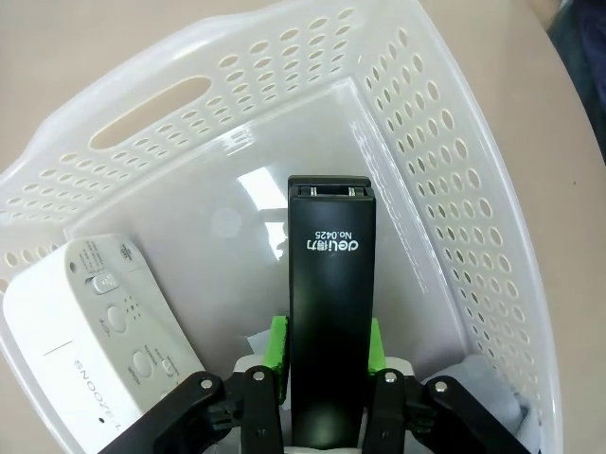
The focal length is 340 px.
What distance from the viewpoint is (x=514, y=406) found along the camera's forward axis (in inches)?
5.12

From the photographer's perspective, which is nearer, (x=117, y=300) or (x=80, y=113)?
(x=80, y=113)

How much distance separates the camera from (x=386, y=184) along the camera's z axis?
179mm

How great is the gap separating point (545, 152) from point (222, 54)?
0.685ft

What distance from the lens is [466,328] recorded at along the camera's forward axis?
17.8 cm

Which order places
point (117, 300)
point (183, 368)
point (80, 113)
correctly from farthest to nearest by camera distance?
1. point (183, 368)
2. point (117, 300)
3. point (80, 113)

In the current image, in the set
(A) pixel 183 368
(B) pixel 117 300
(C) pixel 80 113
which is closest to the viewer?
(C) pixel 80 113

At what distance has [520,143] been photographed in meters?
0.185

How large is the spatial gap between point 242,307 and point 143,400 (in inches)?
3.01

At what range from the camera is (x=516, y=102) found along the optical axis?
0.603 feet

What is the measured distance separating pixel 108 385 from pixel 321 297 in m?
0.092

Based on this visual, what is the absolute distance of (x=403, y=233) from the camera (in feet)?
0.592

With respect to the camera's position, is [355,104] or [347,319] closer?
[347,319]

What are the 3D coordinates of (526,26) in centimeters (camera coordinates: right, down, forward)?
(16.7, -15.6, 18.2)

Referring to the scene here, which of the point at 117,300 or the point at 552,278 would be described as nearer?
the point at 117,300

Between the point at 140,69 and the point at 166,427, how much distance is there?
0.114 m

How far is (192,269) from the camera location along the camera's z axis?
0.178m

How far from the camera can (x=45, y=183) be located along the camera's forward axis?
4.63 inches

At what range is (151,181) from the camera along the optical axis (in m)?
0.175

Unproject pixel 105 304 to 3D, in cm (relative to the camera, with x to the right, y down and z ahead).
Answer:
(-8.5, 3.0, 12.7)

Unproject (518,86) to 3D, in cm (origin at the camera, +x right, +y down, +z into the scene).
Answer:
(14.5, -10.0, 18.4)

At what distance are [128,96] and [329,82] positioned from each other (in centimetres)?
10.7

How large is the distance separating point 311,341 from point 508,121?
0.185 meters
